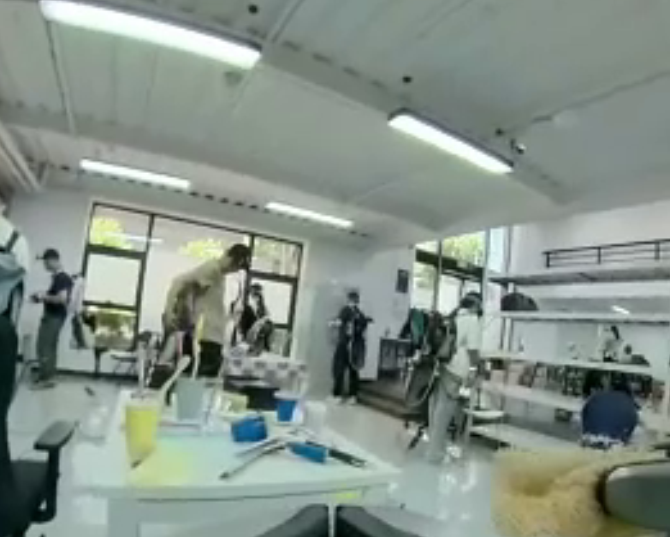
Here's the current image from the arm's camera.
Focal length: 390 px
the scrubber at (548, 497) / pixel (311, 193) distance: 4.63 meters
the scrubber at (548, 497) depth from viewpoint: 0.14 meters
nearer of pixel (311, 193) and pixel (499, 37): pixel (499, 37)
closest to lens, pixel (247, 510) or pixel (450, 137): pixel (247, 510)
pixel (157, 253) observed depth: 4.85 meters
